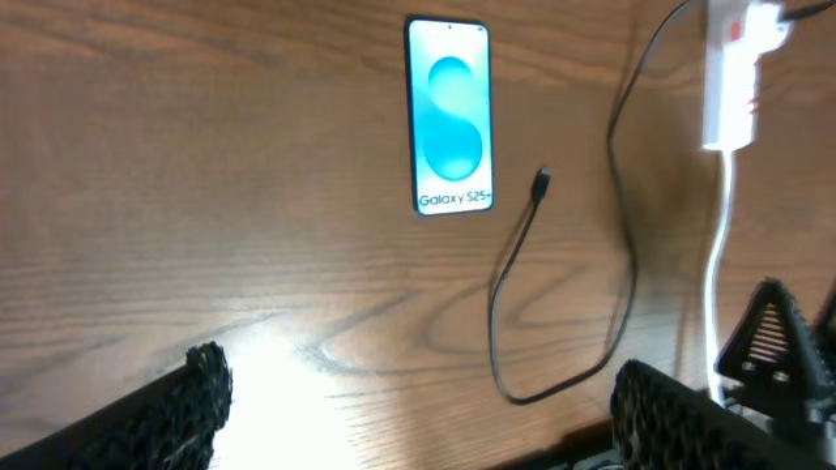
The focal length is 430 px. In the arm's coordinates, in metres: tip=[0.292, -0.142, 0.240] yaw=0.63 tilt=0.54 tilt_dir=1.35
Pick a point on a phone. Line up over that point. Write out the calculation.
Phone: pixel (448, 43)
Where the gripper would land: (284, 245)
Offset right in the image ~ 0.131 m
Offset up in the image ~ 0.162 m
Image right, in the arm's axes = (cos(yaw), sin(yaw)) = (cos(0.63), sin(0.63)) = (0.808, 0.589)
Image up, in the arm's axes = (-sin(yaw), cos(yaw)) = (-0.589, 0.808)
Move = offset right * image right + offset up * image up = 0.131 * (0.808, 0.589) + 0.162 * (-0.589, 0.808) = (0.010, 0.208) m
Target = tip + move = (0.292, -0.142) + (0.010, 0.208) = (0.302, 0.066) m
Length of the move = sqrt(0.010**2 + 0.208**2) = 0.208 m
Already lined up (within 0.02 m)? 0.208 >= 0.02, so no
